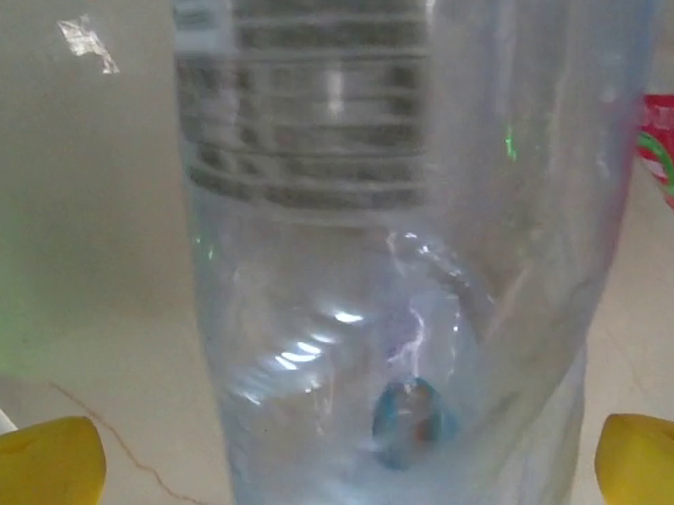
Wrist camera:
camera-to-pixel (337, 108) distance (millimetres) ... 93
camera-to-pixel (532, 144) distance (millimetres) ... 97
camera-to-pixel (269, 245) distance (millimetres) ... 104
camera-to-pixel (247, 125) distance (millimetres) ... 96
